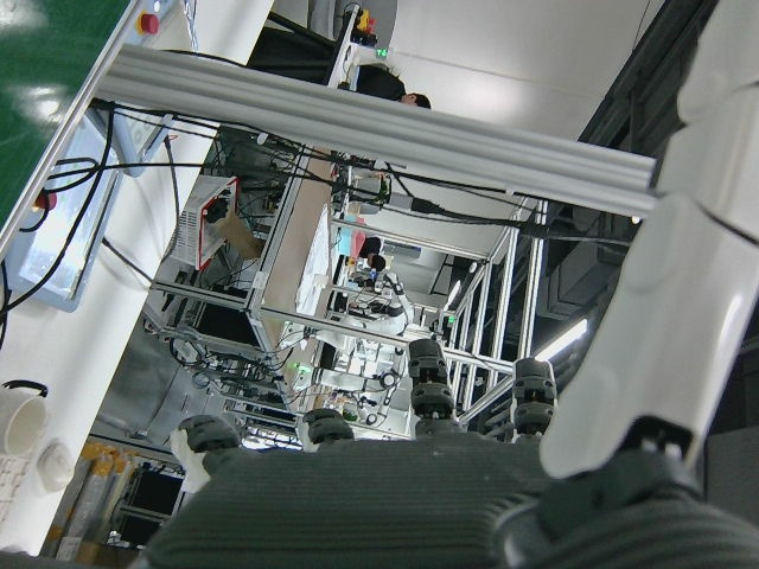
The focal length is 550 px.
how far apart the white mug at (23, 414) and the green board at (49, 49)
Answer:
60.9 cm.
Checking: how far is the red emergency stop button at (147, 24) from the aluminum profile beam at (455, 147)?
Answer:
53.0 cm.
